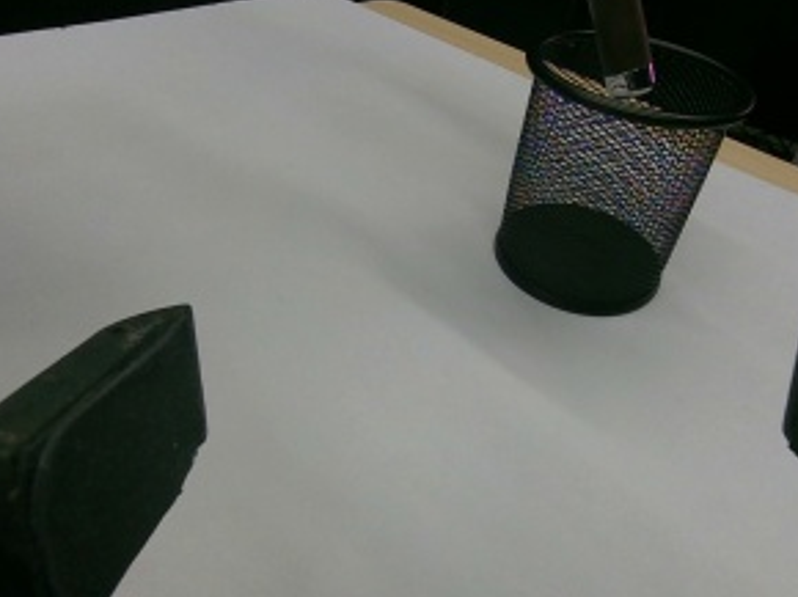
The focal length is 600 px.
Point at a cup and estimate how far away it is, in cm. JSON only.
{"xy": [617, 155], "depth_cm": 22.1}
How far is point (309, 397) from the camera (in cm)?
22.0
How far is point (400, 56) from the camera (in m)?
0.476
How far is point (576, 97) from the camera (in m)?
0.213
